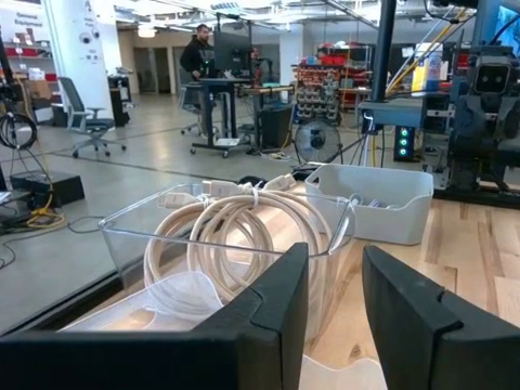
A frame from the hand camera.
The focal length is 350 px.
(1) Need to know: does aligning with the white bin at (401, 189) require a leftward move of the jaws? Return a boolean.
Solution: false
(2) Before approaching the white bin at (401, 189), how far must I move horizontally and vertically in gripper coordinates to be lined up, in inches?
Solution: 4.8 inches right; 3.9 inches down.
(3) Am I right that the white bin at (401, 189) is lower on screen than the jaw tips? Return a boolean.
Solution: False.
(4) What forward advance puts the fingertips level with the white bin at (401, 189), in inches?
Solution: About 14.4 inches.
